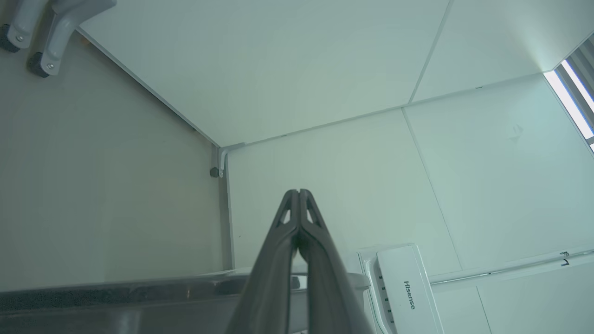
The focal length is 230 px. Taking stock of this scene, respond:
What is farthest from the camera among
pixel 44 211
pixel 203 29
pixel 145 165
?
pixel 145 165

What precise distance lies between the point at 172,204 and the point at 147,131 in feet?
1.08

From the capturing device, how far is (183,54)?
0.71m

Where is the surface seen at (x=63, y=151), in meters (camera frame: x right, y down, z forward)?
(-0.642, -0.035, 0.593)

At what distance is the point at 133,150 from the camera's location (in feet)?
2.76

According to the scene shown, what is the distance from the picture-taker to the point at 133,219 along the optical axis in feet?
2.52

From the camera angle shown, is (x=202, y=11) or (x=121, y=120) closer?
(x=202, y=11)

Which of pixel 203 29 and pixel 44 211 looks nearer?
pixel 44 211

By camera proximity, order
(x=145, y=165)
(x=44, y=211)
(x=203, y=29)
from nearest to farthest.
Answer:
1. (x=44, y=211)
2. (x=203, y=29)
3. (x=145, y=165)

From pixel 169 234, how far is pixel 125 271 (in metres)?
0.23

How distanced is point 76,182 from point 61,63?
36.5 centimetres

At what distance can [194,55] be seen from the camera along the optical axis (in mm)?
711

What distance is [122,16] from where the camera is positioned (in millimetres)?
610

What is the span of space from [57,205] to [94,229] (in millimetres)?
119

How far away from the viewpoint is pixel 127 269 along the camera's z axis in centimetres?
69.8

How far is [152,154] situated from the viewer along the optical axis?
93.6 cm

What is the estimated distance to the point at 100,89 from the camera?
75.5cm

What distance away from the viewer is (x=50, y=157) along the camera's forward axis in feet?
1.83

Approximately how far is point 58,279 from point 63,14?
666 millimetres

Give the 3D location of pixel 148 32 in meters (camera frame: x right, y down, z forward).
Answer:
(-0.455, -0.407, 0.669)

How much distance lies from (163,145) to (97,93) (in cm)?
32.3

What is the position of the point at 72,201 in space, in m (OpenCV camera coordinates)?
(-0.609, 0.099, 0.588)

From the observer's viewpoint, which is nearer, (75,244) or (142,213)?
(75,244)
